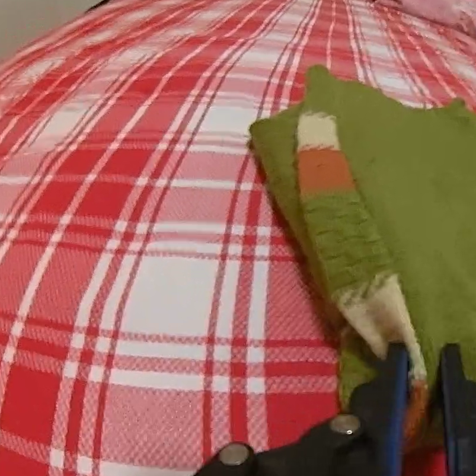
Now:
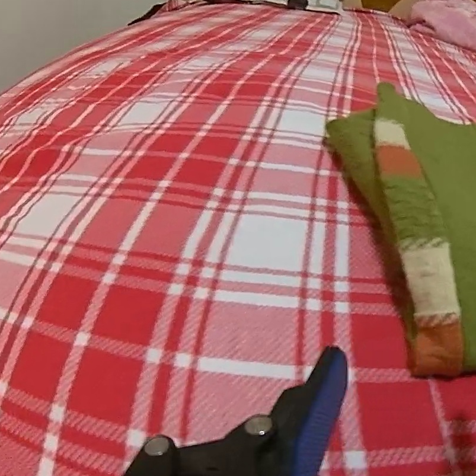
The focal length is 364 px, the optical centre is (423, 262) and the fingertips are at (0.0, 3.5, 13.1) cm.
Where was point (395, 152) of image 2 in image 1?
[320, 158]
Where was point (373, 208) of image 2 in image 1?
[297, 237]
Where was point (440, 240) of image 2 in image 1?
[383, 275]
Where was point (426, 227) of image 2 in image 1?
[363, 263]
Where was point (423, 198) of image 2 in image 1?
[355, 220]
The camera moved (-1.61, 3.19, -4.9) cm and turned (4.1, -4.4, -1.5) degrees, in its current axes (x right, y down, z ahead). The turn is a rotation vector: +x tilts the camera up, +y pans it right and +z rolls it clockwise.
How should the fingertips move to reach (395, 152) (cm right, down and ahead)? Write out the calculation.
In image 1: (320, 158)
Lens distortion: too large to triangulate
Depth ≈ 22.5 cm
Right of the camera ≈ -1.8 cm
Down from the camera ≈ -7.0 cm
Offset = (right, down, depth) - fingertips = (-1.8, -7.0, 22.5) - (0.0, 3.5, 13.1) = (-1.8, -10.5, 9.4) cm
Between the fingers? no
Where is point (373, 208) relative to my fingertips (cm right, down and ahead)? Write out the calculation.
In image 1: (297, 237)
Lens distortion: small
With the camera's turn undone = (297, 237) rotated by (-4.1, 4.4, 1.5) degrees = (328, 261)
Shift in y = 261 - 208 = 53 px
Pixels from centre = 261 - 262 = -1 px
Depth = (focal length * move down - pixels from centre * move ahead) / shift = (364 * 3.19 - (-1) * (-4.9)) / 53 = (1161.16 - 4.9) / 53 = 1156.26 / 53 = 21.8 cm
Right of the camera = (x - centre x) * depth / focal length = (373 - 423) * 21.8 / 364 = -3.0 cm
Down from the camera = (y - centre y) * depth / focal length = (208 - 262) * 21.8 / 364 = -3.2 cm
Offset = (right, down, depth) - fingertips = (-3.0, -3.2, 21.8) - (0.0, 3.5, 13.1) = (-3.0, -6.7, 8.7) cm
Between the fingers? no
